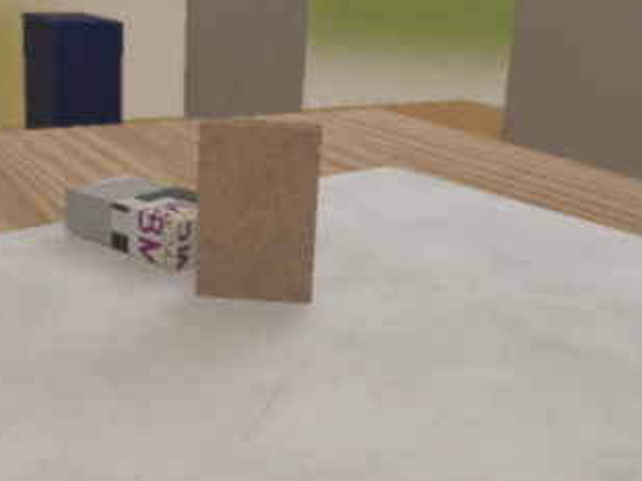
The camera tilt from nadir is 71°.
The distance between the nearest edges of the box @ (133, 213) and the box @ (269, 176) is 0.6 inches.
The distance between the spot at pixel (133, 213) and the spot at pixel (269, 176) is 3.1 inches.
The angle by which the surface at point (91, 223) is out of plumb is 0°.
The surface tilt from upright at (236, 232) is 0°.
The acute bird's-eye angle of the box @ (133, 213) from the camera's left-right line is 34°.
